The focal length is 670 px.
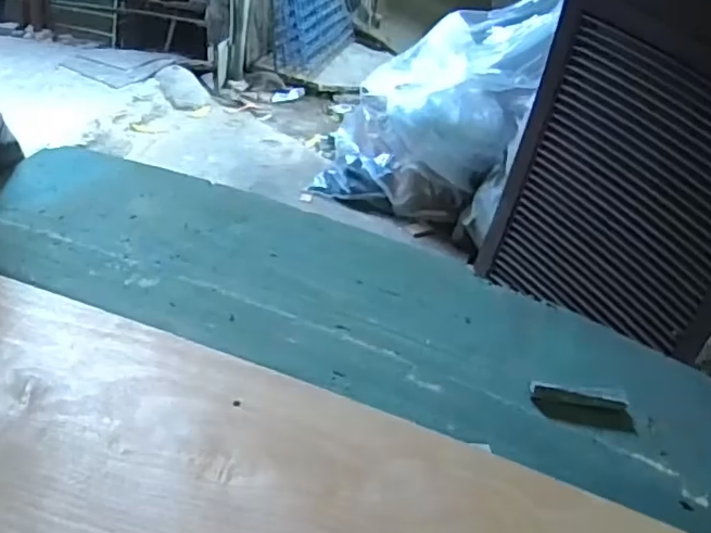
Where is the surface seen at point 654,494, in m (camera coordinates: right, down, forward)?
(0.373, 0.244, 0.710)

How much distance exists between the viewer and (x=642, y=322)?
143.3cm

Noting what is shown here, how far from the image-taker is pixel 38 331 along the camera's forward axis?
0.657 meters

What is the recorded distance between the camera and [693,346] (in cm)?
136.3

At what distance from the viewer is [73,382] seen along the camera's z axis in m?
0.611

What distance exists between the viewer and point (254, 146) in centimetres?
274.0

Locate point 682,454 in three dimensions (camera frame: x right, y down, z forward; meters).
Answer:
(0.444, 0.214, 0.779)

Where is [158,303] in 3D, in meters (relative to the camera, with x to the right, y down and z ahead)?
(-0.244, 0.045, 0.804)

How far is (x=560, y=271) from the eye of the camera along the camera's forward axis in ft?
5.340

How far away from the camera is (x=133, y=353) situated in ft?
2.170

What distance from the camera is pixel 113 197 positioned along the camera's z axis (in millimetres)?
993

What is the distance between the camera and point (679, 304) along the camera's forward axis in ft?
4.489
